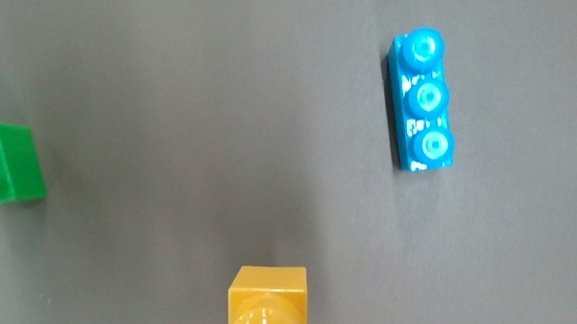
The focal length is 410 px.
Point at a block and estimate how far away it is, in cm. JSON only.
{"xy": [421, 96], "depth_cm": 27.1}
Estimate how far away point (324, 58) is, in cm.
32.1
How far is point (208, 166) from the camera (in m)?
0.344
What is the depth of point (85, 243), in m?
0.368
